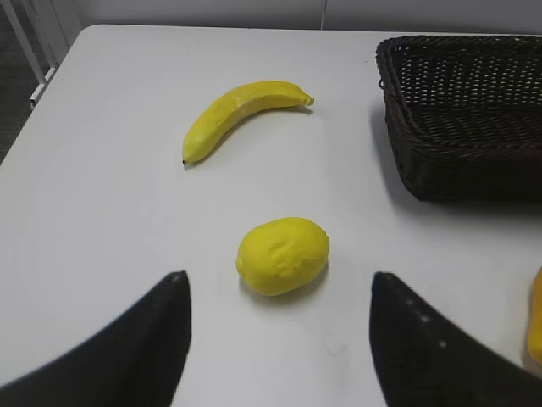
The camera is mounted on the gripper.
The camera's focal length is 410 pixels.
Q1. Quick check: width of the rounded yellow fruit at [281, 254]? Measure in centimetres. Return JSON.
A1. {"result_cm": 8.2}

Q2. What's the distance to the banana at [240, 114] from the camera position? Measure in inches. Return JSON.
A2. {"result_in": 19.6}

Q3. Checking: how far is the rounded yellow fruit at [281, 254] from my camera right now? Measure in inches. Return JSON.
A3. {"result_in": 13.2}

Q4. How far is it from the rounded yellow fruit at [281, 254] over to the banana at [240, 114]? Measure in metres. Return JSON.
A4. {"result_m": 0.221}

